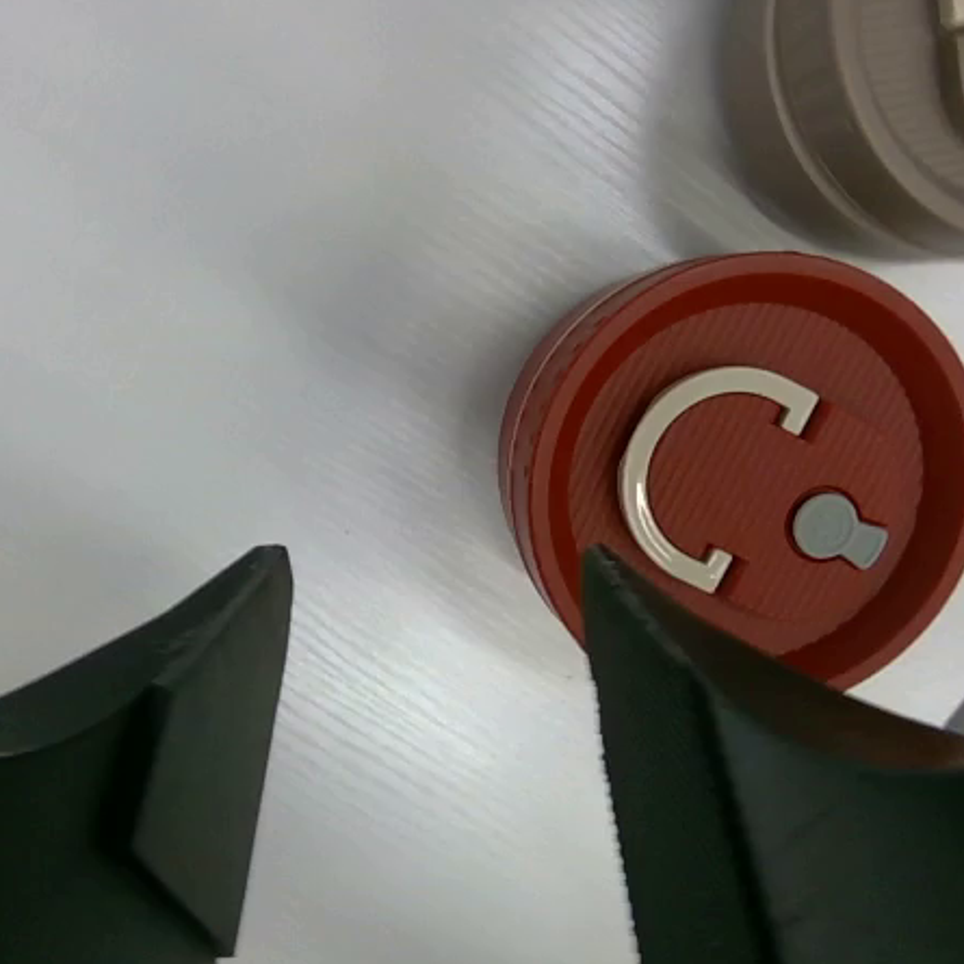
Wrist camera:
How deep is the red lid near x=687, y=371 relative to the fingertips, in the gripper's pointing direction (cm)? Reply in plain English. Depth-wise, along the approach, the red lid near x=687, y=371 lies in front of the fingers by 6.6 cm.
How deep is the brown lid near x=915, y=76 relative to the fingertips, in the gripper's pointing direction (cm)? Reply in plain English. Depth-wise, along the approach, the brown lid near x=915, y=76 lies in front of the fingers by 11.0 cm.
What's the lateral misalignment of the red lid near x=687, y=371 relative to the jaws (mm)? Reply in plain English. In the left-right direction, the red lid near x=687, y=371 is displaced from the claw by 62 mm right.
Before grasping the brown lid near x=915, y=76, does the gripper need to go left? no
